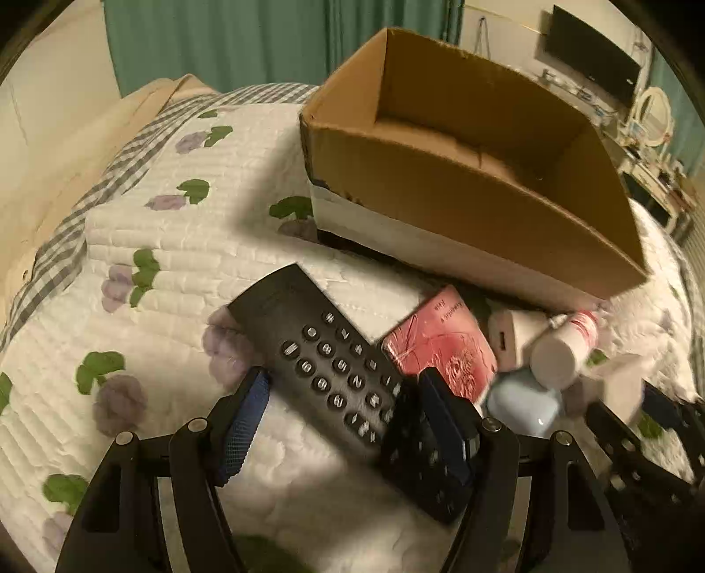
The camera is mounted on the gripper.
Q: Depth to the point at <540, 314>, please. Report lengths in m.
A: Roughly 0.158 metres.
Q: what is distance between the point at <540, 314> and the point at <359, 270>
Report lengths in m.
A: Roughly 0.137 metres.
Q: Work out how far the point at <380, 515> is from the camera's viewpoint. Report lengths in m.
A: Roughly 0.096 metres.
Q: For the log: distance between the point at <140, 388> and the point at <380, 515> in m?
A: Roughly 0.143 metres.
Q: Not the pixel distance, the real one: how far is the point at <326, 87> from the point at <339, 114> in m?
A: Roughly 0.027 metres.
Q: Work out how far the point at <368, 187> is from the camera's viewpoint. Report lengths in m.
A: Roughly 0.114 metres.
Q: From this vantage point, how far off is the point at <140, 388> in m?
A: Roughly 0.117 metres.
